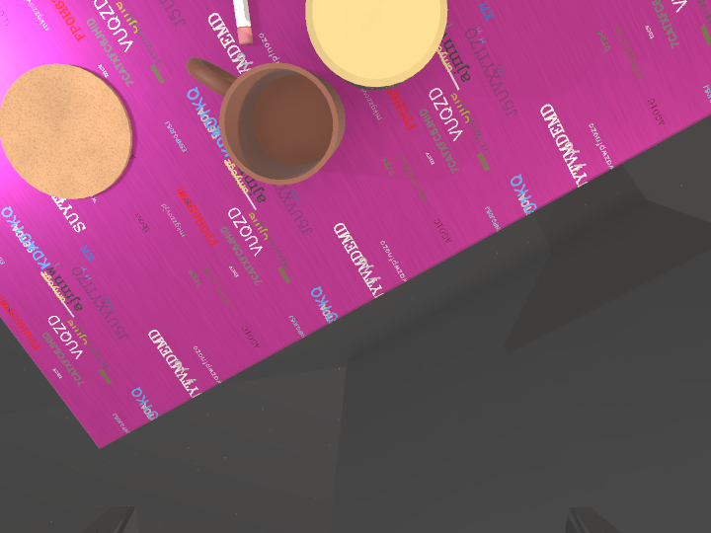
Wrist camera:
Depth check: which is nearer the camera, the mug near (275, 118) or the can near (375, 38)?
the can

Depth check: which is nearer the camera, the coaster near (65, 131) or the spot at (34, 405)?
the coaster near (65, 131)

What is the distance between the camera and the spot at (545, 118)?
443 millimetres

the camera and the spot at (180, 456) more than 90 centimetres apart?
yep

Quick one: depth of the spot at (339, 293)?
480 millimetres

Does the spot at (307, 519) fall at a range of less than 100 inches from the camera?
yep

